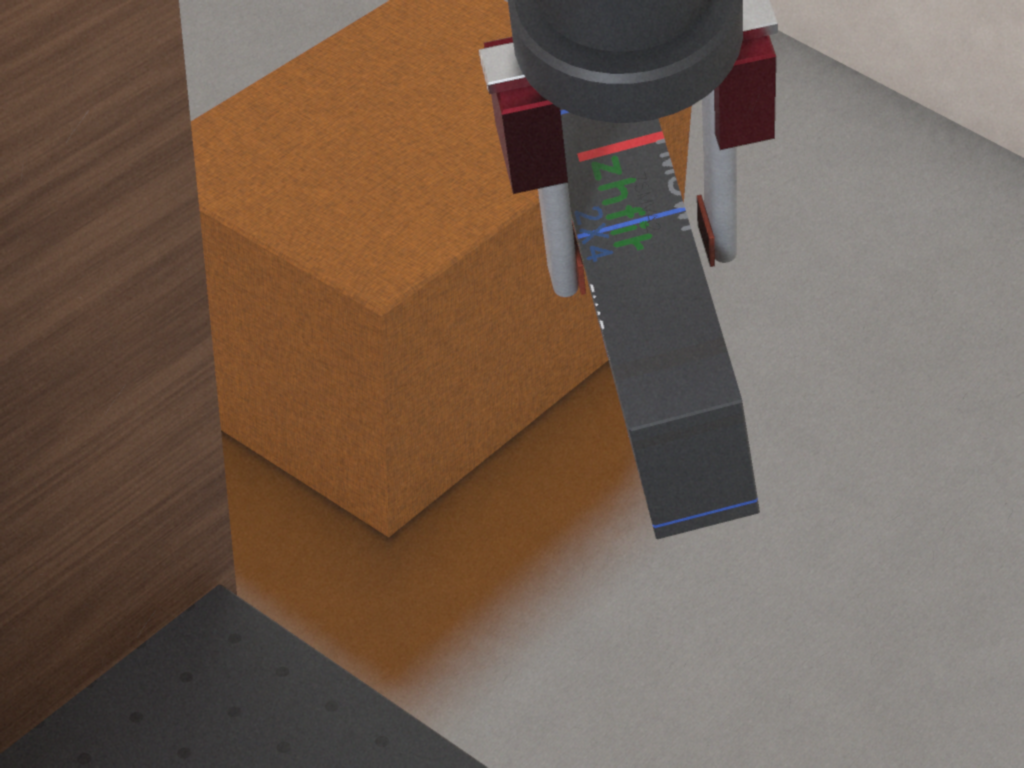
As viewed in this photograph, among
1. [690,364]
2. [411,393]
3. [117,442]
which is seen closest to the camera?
[690,364]

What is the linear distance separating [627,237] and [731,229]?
0.128 ft

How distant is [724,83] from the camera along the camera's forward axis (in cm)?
76.3

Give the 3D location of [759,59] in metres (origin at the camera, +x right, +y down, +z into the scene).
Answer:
(0.081, -0.107, 0.756)

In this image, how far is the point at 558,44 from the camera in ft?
2.385

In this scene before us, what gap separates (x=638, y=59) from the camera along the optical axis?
72.1 centimetres

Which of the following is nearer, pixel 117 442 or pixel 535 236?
pixel 117 442

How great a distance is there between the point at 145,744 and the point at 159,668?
0.049 meters

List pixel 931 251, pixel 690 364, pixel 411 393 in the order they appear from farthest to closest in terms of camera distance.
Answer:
pixel 931 251, pixel 411 393, pixel 690 364

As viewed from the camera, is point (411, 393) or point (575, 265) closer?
point (575, 265)

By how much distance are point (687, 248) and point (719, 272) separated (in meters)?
2.086

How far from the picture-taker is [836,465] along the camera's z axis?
2651mm

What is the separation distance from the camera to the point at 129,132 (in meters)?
0.998

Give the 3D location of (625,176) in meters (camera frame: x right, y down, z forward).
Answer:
(0.042, -0.077, 0.854)

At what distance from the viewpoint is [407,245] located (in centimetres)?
241.3

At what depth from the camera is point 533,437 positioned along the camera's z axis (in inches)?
105.47

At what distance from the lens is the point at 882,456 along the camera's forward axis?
266.4cm

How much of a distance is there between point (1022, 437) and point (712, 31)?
2.045m

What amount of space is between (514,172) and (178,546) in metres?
0.454

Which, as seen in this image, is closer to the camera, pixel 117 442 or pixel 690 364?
pixel 690 364

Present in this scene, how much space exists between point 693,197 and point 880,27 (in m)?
0.394

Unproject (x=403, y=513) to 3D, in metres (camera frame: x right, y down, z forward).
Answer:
(-0.121, 0.144, 2.553)

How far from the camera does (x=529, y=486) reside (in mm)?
2619
